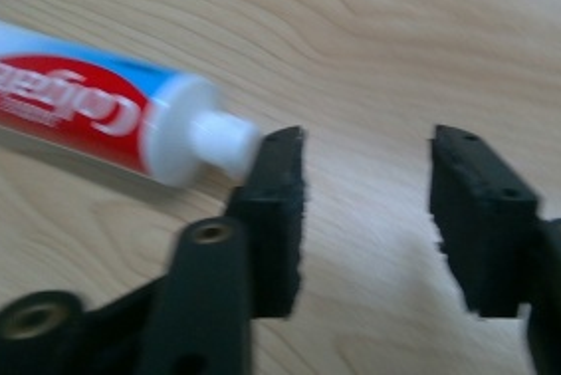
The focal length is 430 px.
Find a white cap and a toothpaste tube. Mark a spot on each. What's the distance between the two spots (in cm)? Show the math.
White cap: pixel (224, 133), depth ≈ 13.2 cm
Toothpaste tube: pixel (125, 110), depth ≈ 13.2 cm
Offset across the image ≈ 3.2 cm
Depth offset = 13.2 - 13.2 = 0.0 cm
Distance = sqrt(offset across the image^2 + depth offset^2) = sqrt(3.2^2 + 0.0^2) = 3.2 cm
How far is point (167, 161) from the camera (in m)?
0.130
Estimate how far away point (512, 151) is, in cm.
15.2
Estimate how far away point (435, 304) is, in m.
0.132
